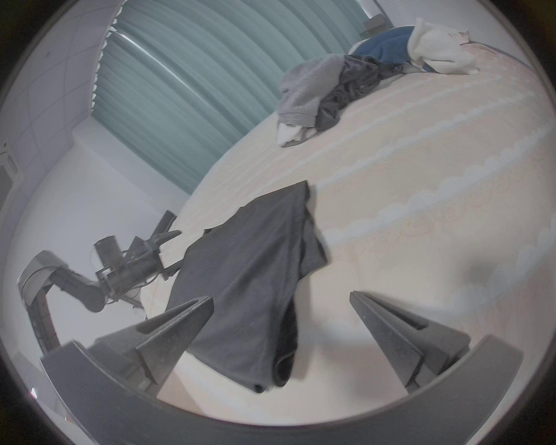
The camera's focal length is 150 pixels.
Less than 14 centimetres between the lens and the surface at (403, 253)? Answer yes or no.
yes
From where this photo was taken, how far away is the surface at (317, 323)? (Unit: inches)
3.7 inches
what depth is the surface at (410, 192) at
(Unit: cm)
9.6 centimetres
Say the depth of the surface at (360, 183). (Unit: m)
0.136 metres
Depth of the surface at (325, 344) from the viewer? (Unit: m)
0.081 metres
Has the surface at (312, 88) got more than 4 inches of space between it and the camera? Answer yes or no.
yes
